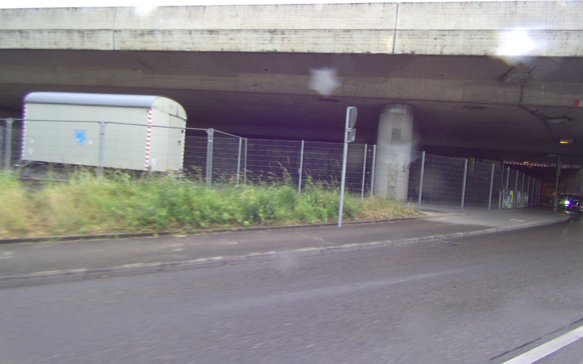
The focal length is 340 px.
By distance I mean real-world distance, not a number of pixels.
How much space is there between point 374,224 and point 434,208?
5005mm

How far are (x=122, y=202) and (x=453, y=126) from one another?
1986 centimetres

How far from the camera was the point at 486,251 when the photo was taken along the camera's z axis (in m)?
7.36

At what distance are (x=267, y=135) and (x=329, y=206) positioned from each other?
25.0m

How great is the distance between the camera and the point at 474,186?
1366 inches

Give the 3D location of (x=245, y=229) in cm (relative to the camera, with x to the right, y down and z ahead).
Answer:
(-109, 108, 792)

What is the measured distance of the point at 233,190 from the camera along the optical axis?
914 centimetres

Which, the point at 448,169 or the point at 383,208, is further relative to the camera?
the point at 448,169

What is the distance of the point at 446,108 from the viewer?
16.2 metres

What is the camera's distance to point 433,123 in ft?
67.4

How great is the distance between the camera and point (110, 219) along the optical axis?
7.01 metres

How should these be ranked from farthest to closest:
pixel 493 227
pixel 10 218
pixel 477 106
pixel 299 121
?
pixel 299 121 > pixel 477 106 > pixel 493 227 > pixel 10 218

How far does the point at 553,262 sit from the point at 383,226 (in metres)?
3.82

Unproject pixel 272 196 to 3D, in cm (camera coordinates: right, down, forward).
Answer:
(-51, 36, 868)

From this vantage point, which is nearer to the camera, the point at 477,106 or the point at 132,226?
the point at 132,226

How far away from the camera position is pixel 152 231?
7.06 metres

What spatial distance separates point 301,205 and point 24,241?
5.94 metres

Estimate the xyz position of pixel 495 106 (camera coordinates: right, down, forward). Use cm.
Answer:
(893, -316, 1476)

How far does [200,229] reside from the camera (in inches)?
296

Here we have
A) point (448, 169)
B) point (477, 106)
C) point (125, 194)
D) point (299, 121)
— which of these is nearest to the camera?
point (125, 194)

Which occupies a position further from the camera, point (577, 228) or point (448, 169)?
point (448, 169)

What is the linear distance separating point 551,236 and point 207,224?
9.68m

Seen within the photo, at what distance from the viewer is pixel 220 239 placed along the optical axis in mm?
6884
